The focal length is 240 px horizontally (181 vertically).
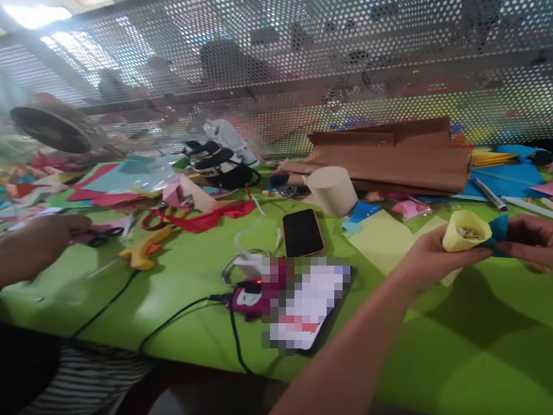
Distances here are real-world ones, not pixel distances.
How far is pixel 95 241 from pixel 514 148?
1.084 meters

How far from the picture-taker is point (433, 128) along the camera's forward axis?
48.4 centimetres

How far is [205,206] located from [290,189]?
21.3 centimetres

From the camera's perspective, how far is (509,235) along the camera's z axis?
0.712 feet

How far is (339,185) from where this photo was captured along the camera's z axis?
17.57 inches

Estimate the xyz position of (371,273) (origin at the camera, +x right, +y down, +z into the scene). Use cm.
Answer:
(14.8, 14.3, 37.7)

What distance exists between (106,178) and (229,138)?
50.8 centimetres

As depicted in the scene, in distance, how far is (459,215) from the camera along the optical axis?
0.235 m

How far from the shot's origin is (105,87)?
4.470 metres

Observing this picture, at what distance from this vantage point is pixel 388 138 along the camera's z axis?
0.555 meters

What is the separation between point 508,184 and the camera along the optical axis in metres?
0.377

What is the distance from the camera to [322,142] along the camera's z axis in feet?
2.186

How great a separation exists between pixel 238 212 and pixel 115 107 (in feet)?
1.992

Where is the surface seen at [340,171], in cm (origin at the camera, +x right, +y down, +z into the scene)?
(11.8, -9.1, 45.3)

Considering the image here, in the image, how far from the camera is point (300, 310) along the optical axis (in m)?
0.385

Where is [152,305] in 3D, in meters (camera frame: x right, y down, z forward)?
(-0.190, 0.214, 0.530)

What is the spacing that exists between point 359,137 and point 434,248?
0.462m
